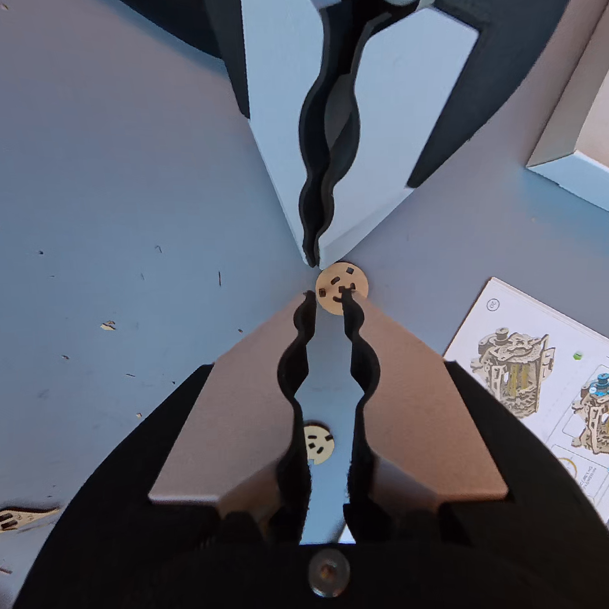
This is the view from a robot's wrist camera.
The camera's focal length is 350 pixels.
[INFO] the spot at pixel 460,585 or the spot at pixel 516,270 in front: The spot at pixel 460,585
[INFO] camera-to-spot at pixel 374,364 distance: 93 mm
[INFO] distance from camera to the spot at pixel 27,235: 177 mm
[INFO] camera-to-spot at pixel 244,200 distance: 170 mm
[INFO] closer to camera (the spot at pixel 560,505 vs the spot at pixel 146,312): The spot at pixel 560,505
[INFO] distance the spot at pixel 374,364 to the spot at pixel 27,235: 174 mm
